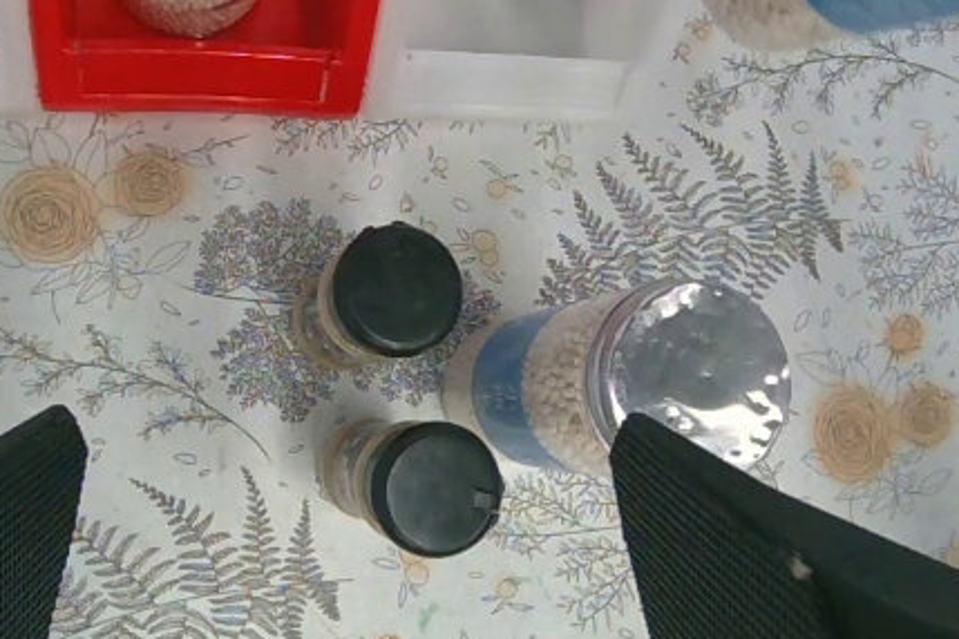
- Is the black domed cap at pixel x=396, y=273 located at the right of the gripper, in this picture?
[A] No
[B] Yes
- [B] Yes
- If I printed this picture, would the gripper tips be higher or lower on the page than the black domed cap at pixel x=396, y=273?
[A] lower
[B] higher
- [A] lower
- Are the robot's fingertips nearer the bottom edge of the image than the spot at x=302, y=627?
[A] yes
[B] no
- [B] no
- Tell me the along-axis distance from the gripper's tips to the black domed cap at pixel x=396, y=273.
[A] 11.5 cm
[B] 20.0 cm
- [A] 11.5 cm
